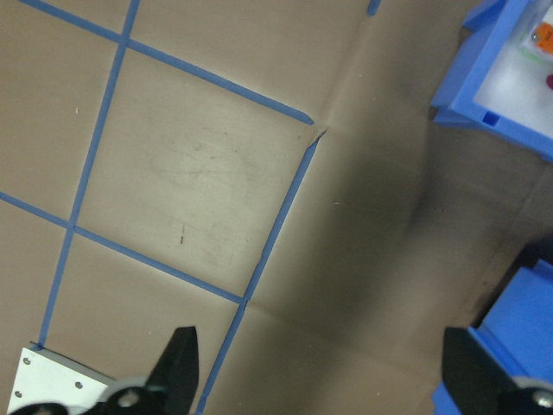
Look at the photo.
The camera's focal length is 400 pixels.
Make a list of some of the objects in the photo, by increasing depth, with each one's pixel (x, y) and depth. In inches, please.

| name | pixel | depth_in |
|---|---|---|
| blue plastic bin | [517, 331] | 15.7 |
| white metal plate | [39, 378] | 22.1 |

